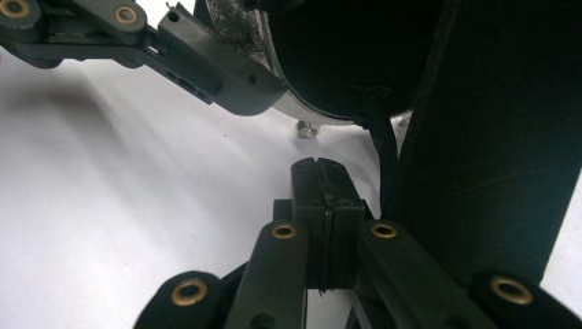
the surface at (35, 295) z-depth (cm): 11
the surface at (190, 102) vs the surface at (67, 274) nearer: surface at (67, 274)
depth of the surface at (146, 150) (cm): 15
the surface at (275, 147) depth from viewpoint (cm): 16
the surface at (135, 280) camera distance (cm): 12
